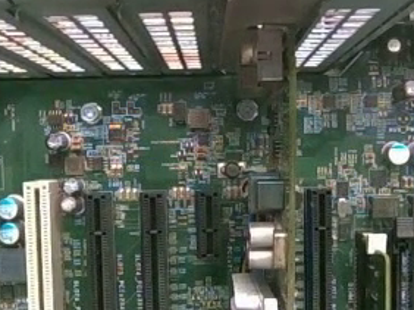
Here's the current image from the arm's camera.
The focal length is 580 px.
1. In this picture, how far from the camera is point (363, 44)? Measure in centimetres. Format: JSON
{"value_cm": 16.9}
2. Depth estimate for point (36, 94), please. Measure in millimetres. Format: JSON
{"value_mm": 221}
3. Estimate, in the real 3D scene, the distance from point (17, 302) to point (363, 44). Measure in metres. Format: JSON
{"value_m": 0.156}
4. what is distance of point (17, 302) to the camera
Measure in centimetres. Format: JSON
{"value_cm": 22.0}
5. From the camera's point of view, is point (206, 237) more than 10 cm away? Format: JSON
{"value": true}
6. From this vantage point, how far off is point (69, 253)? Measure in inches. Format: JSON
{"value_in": 8.6}
